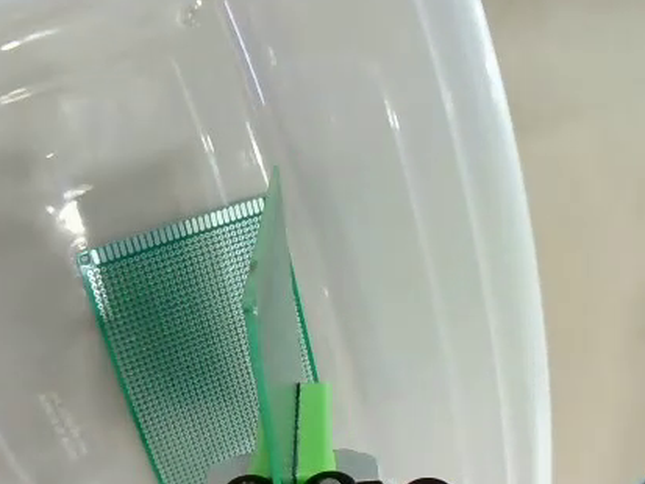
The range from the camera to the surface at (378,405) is 27.0 cm.
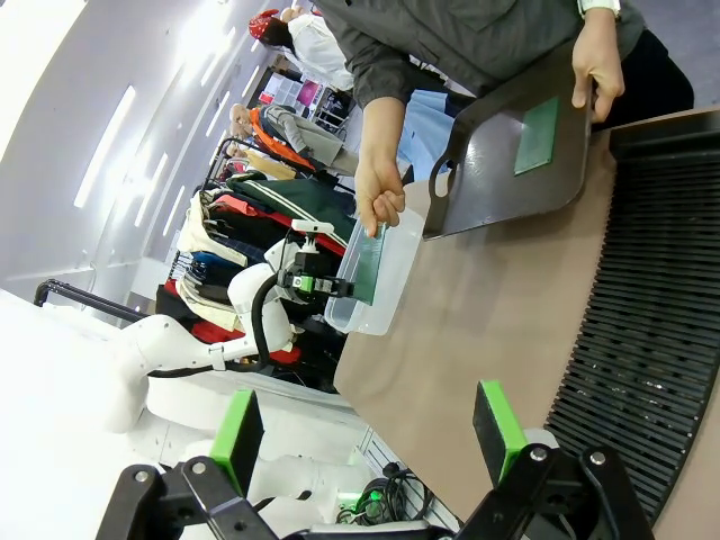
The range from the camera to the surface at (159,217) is 484.9 cm.
